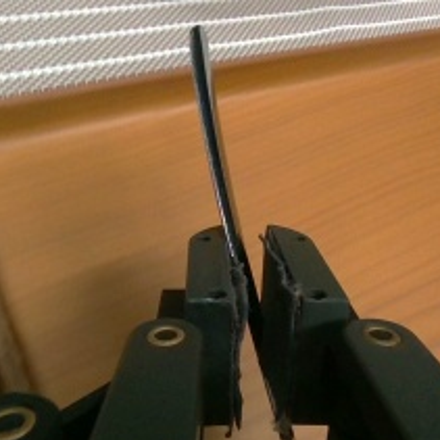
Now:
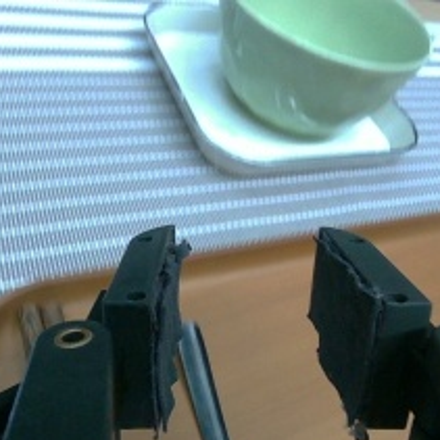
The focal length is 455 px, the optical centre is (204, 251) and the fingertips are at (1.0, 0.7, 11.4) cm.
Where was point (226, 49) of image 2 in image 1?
out of view
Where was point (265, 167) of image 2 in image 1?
out of view
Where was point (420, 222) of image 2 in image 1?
[404, 41]
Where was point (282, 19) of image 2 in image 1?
out of view
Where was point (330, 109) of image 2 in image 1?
out of view
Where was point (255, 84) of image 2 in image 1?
out of view
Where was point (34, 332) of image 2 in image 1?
out of view
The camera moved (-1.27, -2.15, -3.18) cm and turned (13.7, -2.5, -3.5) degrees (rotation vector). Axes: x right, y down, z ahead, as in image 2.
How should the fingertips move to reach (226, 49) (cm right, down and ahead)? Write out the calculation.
In image 1: out of view, so can't triangulate
Estimated depth ≈ 24.5 cm
Right of the camera = (x − centre x) × depth / focal length = (226 − 204) × 24.5 / 455 = 1.2 cm
Down from the camera = (y − centre y) × depth / focal length = (49 − 251) × 24.5 / 455 = -10.9 cm
Offset = (right, down, depth) − fingertips = (1.2, -10.9, 24.5) − (1.0, 0.7, 11.4) = (0.2, -11.6, 13.1) cm
Would the fingertips close on that exact spot? no
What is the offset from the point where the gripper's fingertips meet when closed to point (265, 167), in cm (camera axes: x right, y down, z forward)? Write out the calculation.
In image 1: out of view, so can't triangulate
Estimated depth ≈ 24.3 cm
Right of the camera = (x − centre x) × depth / focal length = (265 − 204) × 24.3 / 455 = 3.3 cm
Down from the camera = (y − centre y) × depth / focal length = (167 − 251) × 24.3 / 455 = -4.5 cm
Offset = (right, down, depth) − fingertips = (3.3, -4.5, 24.3) − (1.0, 0.7, 11.4) = (2.3, -5.2, 12.9) cm
Would the fingertips close on that exact spot? no
